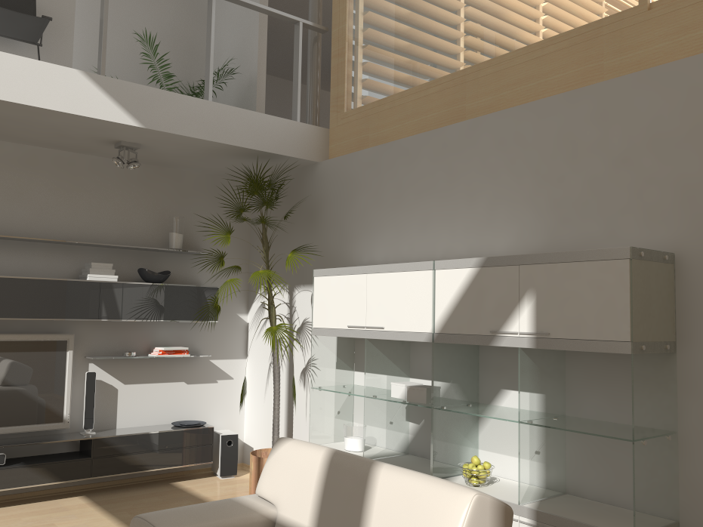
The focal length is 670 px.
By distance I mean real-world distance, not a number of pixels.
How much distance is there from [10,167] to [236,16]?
3.01m

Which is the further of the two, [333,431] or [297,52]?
[297,52]

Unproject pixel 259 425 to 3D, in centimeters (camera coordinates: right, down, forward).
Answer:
(-83, 146, 605)

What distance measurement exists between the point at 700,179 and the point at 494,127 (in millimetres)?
1325

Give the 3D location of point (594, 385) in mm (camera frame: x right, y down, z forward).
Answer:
(1270, 637, 3502)

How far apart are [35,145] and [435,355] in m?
3.54

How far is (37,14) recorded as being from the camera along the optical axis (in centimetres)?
529

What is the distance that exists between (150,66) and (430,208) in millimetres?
3475

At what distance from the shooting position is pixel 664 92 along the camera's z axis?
3310mm

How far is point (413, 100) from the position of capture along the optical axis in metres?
4.88

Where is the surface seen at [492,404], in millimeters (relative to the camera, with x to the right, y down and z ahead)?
(846, 844, 4014)

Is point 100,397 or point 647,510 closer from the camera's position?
point 647,510

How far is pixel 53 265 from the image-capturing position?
5272 mm

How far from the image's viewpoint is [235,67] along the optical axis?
6.95 metres

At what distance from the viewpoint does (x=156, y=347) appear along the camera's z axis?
5630 mm

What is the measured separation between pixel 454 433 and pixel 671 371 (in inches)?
51.1

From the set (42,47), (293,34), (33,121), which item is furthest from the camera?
(293,34)

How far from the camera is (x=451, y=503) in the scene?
2268 mm

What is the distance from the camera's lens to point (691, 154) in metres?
3.19

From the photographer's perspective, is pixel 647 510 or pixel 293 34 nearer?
pixel 647 510

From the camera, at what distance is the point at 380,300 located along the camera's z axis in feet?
14.0

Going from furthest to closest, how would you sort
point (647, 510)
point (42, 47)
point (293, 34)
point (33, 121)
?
1. point (293, 34)
2. point (42, 47)
3. point (33, 121)
4. point (647, 510)

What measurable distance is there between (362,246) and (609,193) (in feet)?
6.63
